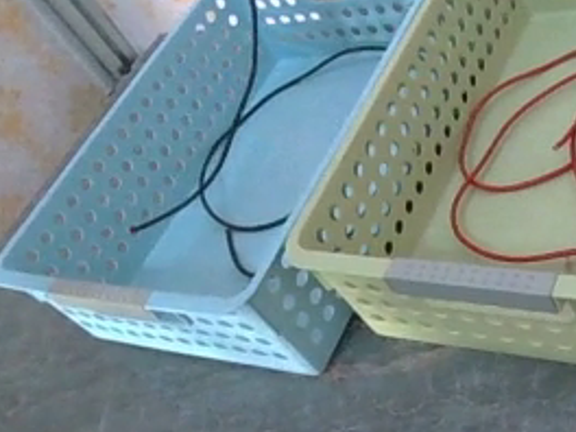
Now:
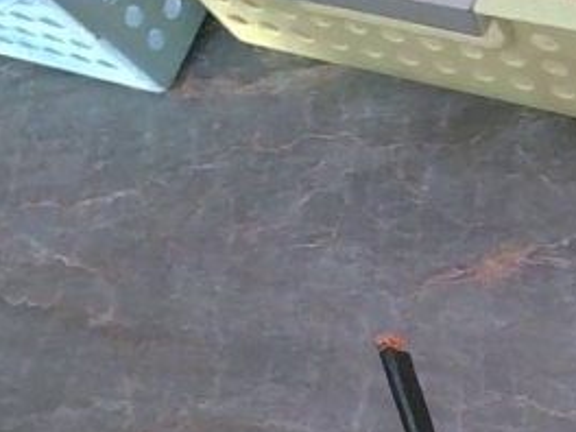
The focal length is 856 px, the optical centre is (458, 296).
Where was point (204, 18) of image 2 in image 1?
[349, 319]
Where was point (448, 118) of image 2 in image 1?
[538, 380]
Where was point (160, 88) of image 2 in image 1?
[316, 372]
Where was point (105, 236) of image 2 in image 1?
out of view
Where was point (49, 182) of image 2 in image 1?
out of view
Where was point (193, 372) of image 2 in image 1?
out of view
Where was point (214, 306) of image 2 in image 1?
out of view
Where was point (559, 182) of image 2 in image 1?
out of view
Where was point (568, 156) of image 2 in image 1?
out of view
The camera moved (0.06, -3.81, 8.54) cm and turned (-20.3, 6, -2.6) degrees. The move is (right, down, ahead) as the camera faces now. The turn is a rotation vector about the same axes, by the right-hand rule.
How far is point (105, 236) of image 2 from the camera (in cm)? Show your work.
Same point in image 1: out of view, so can't triangulate
Depth by eye ≈ 34.3 cm
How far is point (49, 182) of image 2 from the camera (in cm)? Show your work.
Same point in image 1: out of view, so can't triangulate
Depth by eye ≈ 35.9 cm
